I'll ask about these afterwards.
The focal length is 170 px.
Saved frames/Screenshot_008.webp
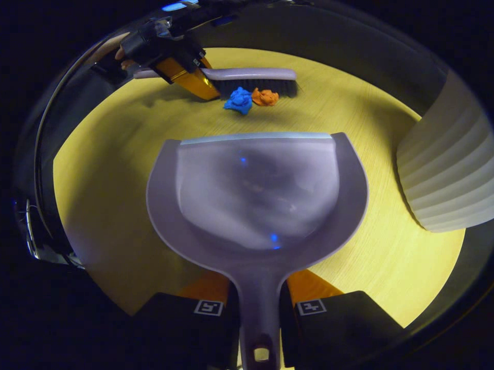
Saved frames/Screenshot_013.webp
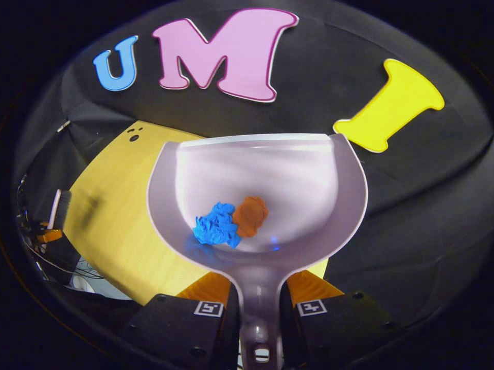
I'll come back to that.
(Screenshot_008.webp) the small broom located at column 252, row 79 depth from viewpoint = 21.5 centimetres
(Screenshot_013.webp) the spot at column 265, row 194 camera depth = 15.7 centimetres
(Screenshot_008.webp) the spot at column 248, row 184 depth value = 15.6 centimetres
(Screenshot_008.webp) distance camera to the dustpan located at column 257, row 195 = 15.3 centimetres
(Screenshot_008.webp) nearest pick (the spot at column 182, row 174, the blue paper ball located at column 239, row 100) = The spot at column 182, row 174
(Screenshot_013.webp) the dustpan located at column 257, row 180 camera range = 16.2 centimetres
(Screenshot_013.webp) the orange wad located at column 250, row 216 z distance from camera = 14.9 centimetres
